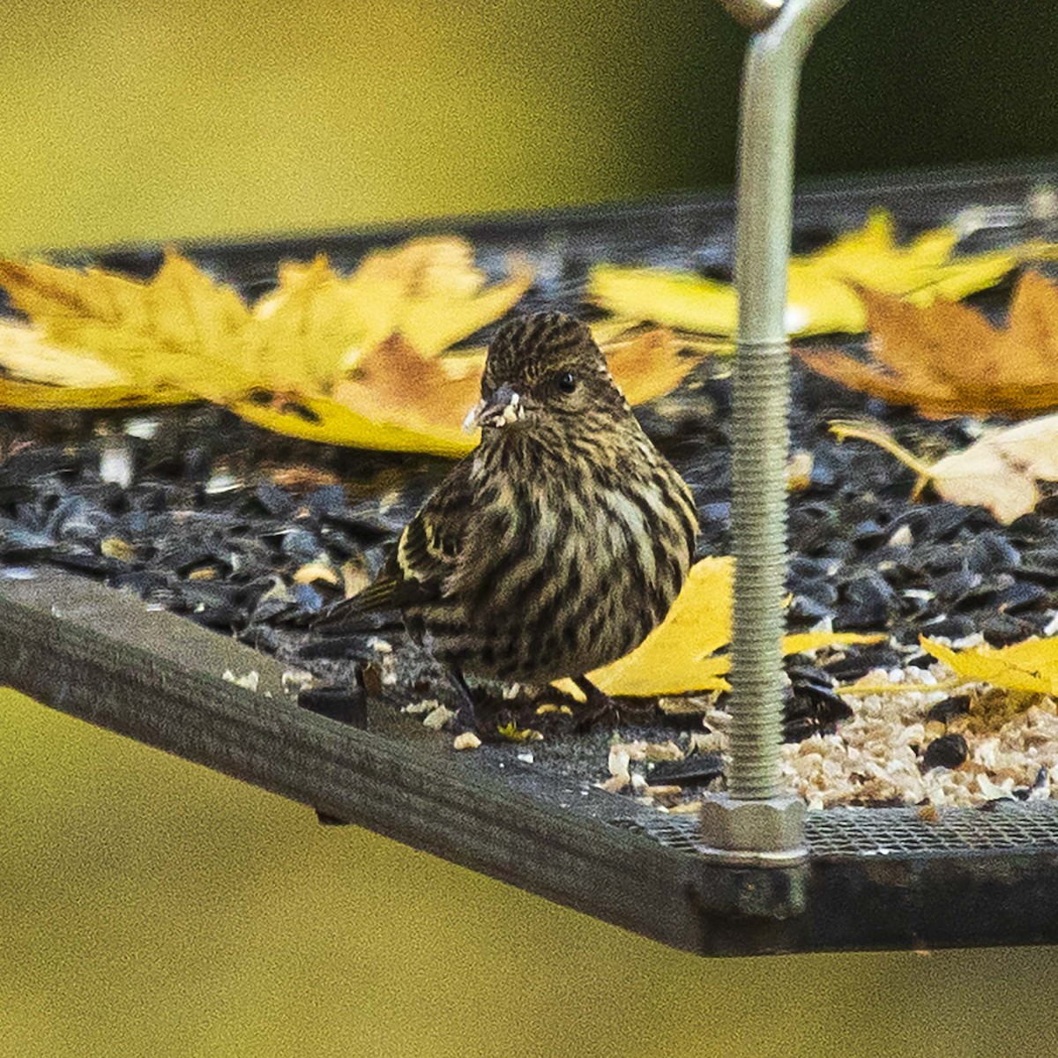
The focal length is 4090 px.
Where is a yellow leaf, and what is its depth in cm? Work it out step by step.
Location: (695, 642)
Endpoints: (555, 683), (879, 636)
Span in pixels = √((879 - 555)² + (683 - 636)²) = 327 px
Physical span ≈ 5.9 cm
Depth = focal length × physical span / span in pixels = 4090 × 5.9 / 327 = 73.8 cm
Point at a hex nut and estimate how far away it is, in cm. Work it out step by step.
Location: (753, 823)
Endpoints: (700, 822), (803, 825)
Span in pixels = √((803 - 700)² + (825 - 822)²) = 103 px
Physical span ≈ 1.5 cm
Depth = focal length × physical span / span in pixels = 4090 × 1.5 / 103 = 59.6 cm
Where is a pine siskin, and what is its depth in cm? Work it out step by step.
Location: (540, 525)
Endpoints: (471, 715), (598, 347)
Span in pixels = √((598 - 471)² + (715 - 347)²) = 389 px
Physical span ≈ 7.3 cm
Depth = focal length × physical span / span in pixels = 4090 × 7.3 / 389 = 76.8 cm
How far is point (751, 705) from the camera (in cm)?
61.2
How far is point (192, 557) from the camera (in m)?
0.770
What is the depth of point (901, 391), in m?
0.848
